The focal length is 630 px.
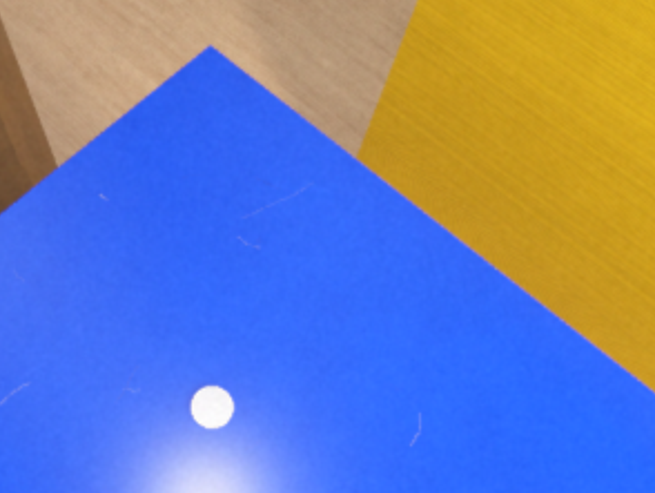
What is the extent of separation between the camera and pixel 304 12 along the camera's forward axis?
1311 mm

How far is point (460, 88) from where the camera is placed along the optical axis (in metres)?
0.803

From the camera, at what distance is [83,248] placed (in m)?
0.352

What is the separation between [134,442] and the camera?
0.309 metres

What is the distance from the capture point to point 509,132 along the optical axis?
0.801 metres

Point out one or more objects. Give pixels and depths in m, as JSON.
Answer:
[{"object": "coin", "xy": [212, 407], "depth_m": 0.324}]

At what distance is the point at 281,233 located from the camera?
1.243ft

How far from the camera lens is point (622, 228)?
0.789 m

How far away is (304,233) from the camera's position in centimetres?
38.1

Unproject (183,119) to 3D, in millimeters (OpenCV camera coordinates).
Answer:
(-93, -80, 402)

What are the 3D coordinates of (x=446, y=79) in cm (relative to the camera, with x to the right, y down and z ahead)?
(12.8, -19.0, 80.7)
